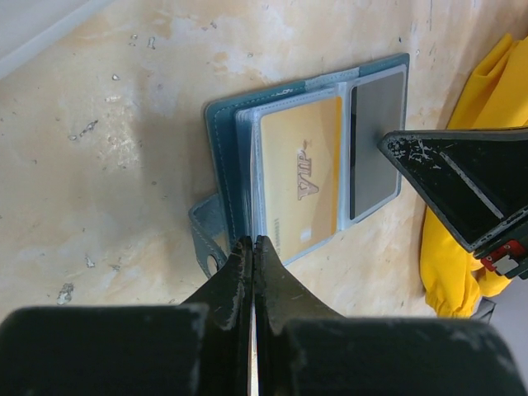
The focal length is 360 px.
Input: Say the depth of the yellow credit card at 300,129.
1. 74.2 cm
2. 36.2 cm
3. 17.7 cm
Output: 3
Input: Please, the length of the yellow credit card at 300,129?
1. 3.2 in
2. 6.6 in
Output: 1
